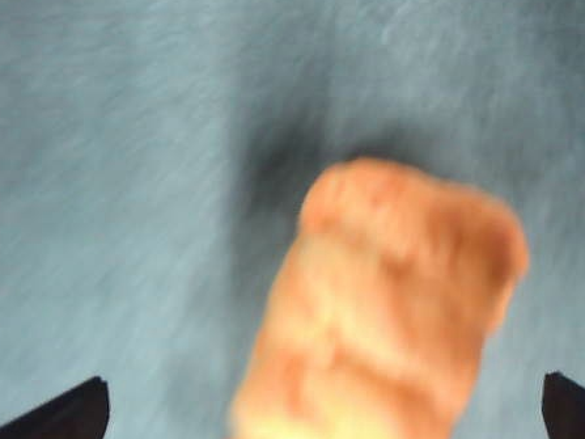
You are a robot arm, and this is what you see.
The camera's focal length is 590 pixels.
| farther one between the spot at pixel <80, 224> and the spot at pixel <395, 388> | the spot at pixel <80, 224> |
| sensor-to-spot at pixel <484, 95> distance | 6.5 inches |
| the spot at pixel <151, 19> z-depth | 7.1 inches |
| the spot at pixel <190, 381> observed depth | 7.1 inches |
| distance between the spot at pixel <148, 139> and the spot at pixel <138, 195> | 0.7 inches |
| the spot at pixel <148, 139> distance from viewpoint | 7.2 inches |
